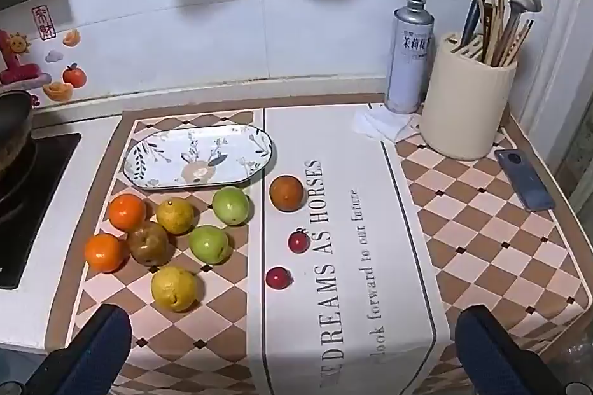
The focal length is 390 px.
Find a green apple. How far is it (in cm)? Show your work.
Pixel: (207, 241)
Endpoints: (203, 225), (216, 264)
Span in pixels = sqrt((216 - 203)^2 + (264 - 225)^2) = 41 px
Actual span: about 5.8 cm
Distance = focal length * actual span / span in pixels = 390 * 5.8 / 41 = 55.2 cm
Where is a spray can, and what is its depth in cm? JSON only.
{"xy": [413, 23], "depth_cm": 64.3}
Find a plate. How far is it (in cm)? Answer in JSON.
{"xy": [218, 155], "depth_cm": 71.0}
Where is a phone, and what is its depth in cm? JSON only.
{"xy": [522, 175], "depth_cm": 64.9}
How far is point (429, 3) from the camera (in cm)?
68.5
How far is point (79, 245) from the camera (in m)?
0.587
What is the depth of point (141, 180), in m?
0.670
